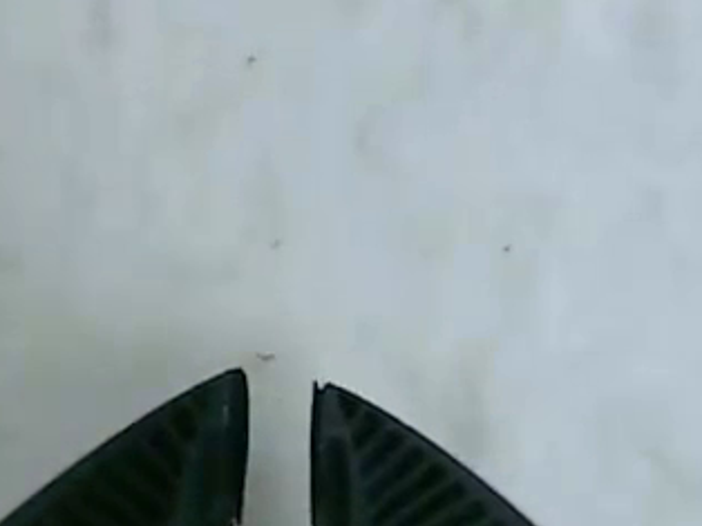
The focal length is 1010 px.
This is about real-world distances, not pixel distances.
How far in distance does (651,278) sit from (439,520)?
75mm

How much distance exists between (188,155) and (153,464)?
0.06 metres

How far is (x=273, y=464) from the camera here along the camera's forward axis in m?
0.16

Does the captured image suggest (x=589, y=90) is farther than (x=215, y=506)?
Yes

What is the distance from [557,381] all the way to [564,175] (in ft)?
0.11

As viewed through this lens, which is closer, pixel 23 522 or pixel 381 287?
pixel 23 522

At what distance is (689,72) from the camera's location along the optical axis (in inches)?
6.60

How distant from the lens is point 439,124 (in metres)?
0.17

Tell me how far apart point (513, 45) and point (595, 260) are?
38 millimetres

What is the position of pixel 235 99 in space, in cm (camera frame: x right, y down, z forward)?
(-1.9, -2.7, 16.3)

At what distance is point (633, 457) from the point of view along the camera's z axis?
0.16 metres

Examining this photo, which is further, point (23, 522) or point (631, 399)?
point (631, 399)

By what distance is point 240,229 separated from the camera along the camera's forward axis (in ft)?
0.53

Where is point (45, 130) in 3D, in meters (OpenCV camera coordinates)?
(-0.049, -0.021, 0.162)

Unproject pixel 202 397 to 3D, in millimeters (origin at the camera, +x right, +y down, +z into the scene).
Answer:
(-19, 17, 128)

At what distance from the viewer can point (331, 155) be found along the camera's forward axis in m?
0.16

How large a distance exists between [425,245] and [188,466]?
63 mm

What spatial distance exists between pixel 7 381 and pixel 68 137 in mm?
40

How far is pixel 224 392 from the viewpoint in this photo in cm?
12.9

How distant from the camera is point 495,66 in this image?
6.54 inches

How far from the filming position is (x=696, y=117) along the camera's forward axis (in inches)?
6.59
